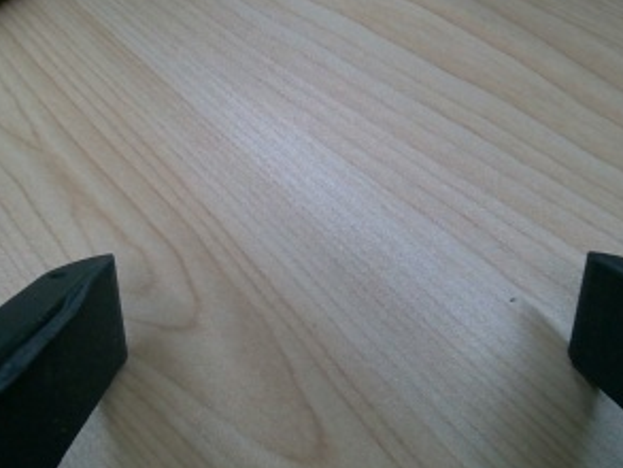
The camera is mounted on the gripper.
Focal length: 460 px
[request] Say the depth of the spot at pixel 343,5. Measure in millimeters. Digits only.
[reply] 151
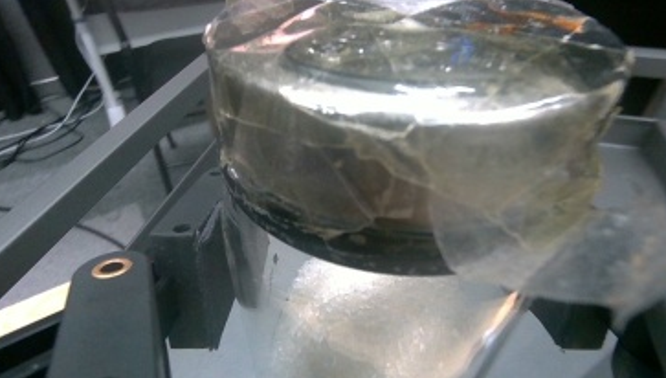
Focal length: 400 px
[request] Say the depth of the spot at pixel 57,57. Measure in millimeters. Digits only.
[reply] 1768
